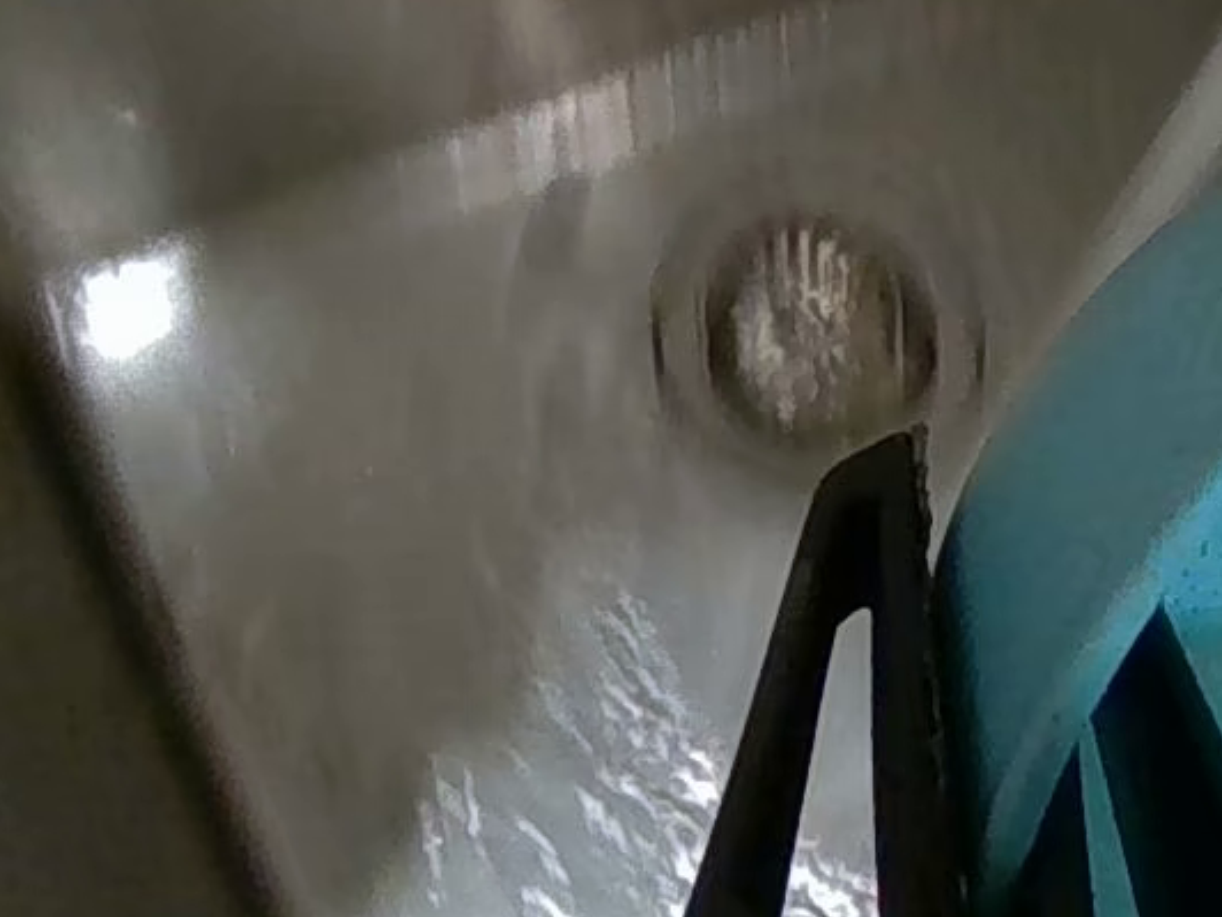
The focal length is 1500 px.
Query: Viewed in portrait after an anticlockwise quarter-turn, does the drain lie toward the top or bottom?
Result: top
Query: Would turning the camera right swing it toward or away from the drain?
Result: toward
